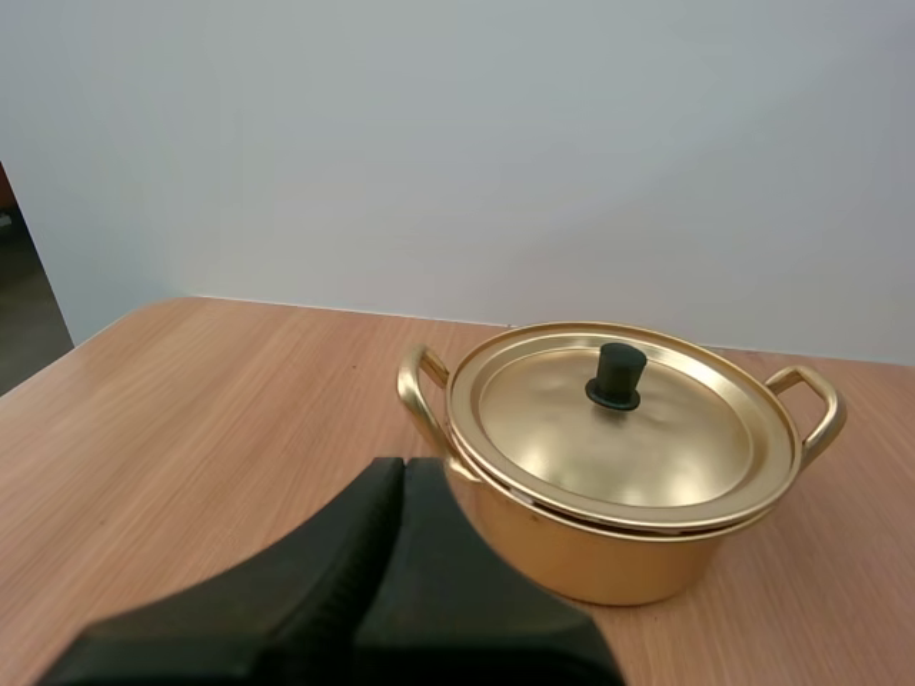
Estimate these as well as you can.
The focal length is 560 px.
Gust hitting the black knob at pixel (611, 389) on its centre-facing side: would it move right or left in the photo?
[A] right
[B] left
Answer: [A] right
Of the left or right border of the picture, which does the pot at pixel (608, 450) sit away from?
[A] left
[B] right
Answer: [A] left
